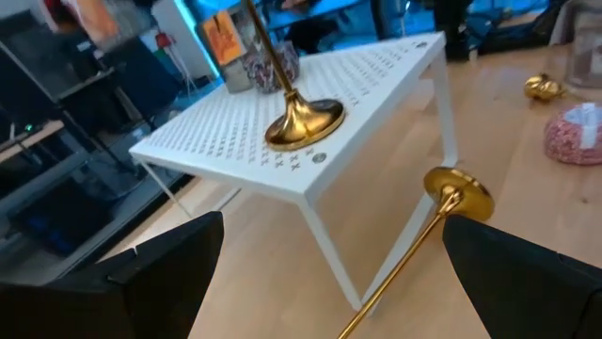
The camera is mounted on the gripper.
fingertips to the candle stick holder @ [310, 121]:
left 0.5 cm; up 1.4 cm; forward 13.0 cm
